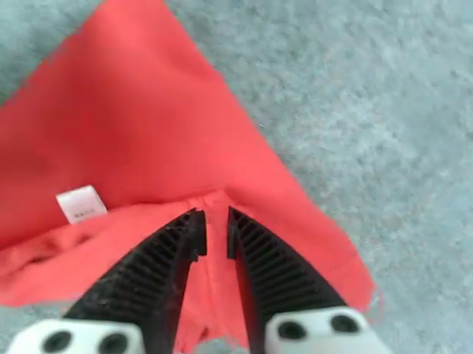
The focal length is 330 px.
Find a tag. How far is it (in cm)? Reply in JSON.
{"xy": [82, 204], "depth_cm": 15.7}
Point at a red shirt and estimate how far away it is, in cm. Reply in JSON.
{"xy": [134, 133], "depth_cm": 14.8}
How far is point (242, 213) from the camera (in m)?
0.130
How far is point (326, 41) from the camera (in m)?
0.153
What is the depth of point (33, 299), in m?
0.166
